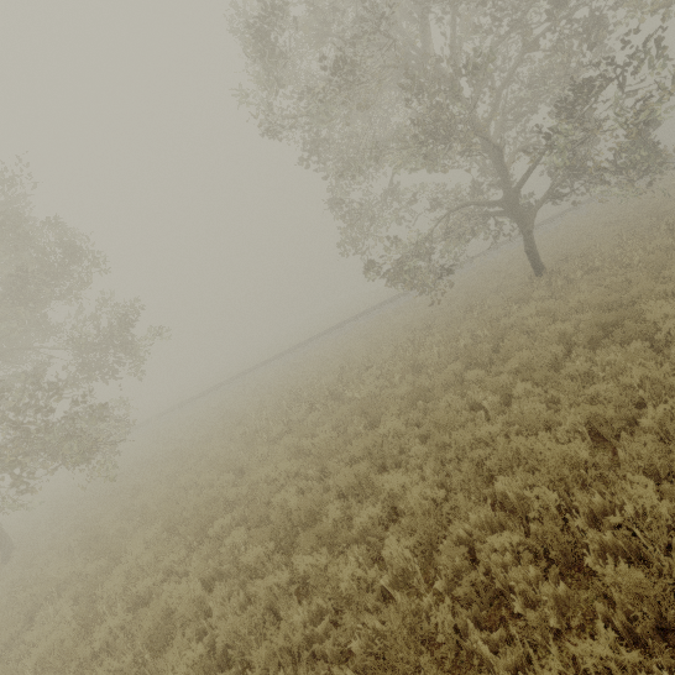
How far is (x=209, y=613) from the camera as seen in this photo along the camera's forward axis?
6403mm

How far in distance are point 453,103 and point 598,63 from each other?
3532mm

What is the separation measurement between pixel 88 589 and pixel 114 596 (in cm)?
217

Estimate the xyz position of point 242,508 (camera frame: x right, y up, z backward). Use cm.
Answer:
(-218, -392, -932)

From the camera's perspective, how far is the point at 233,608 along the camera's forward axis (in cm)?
597

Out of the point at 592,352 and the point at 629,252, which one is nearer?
the point at 592,352

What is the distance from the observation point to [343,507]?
7.28 meters

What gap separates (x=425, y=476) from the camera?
6462 mm

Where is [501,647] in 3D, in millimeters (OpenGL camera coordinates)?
(1544, -2911, -3930)

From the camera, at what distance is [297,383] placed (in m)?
18.0

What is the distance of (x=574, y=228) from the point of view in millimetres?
23092

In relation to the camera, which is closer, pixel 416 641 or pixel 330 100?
pixel 416 641

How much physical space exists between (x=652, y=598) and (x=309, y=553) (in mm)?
4195

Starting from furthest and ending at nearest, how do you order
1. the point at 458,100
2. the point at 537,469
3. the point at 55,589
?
1. the point at 458,100
2. the point at 55,589
3. the point at 537,469

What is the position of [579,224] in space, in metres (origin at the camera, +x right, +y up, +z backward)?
(14.67, 6.91, -23.84)

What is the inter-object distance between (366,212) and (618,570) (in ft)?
56.0

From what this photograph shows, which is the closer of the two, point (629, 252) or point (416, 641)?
point (416, 641)

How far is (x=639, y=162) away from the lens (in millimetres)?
13777

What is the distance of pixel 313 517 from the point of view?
23.5 ft

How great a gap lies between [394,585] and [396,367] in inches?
325

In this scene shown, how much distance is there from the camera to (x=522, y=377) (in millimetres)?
8013

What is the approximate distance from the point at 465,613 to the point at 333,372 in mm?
12362

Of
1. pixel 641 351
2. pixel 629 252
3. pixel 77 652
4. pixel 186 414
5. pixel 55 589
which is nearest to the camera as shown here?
pixel 77 652
